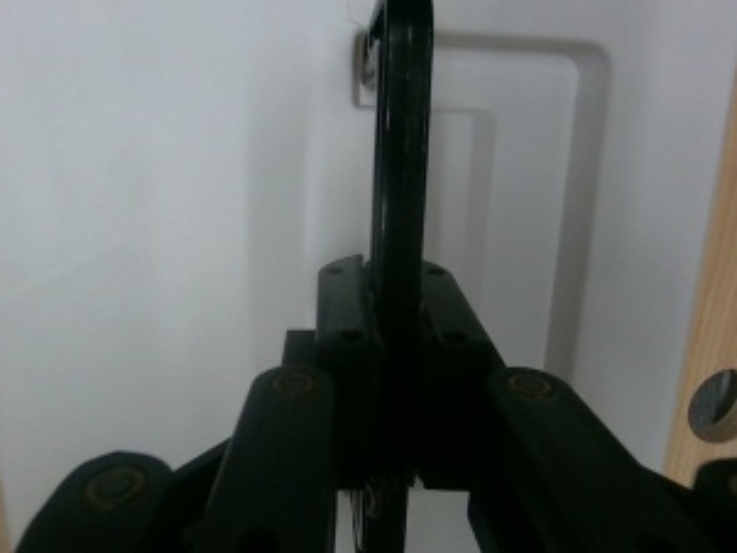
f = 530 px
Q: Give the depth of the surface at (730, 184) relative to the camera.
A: about 30.5 cm
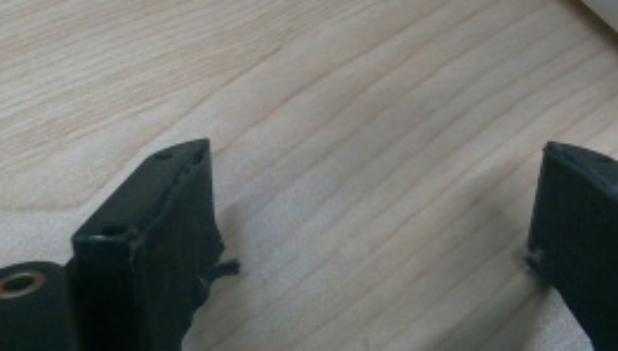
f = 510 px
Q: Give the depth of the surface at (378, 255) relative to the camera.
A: about 10.4 cm
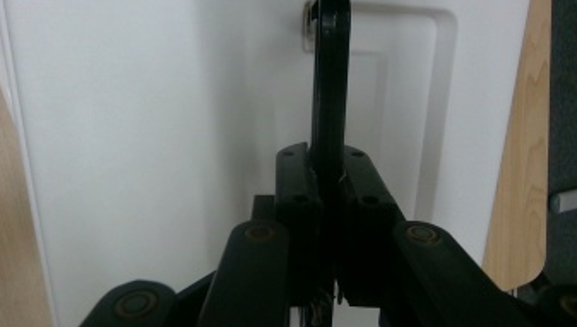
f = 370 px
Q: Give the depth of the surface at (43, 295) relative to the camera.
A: about 27.0 cm
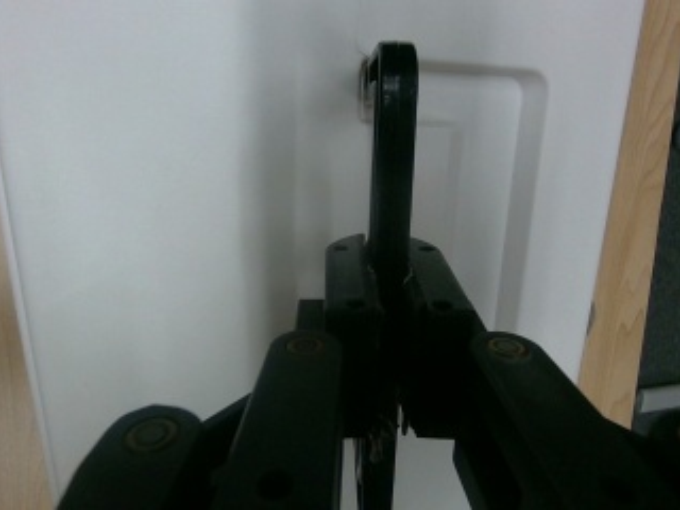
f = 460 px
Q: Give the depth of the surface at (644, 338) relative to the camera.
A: about 130.4 cm
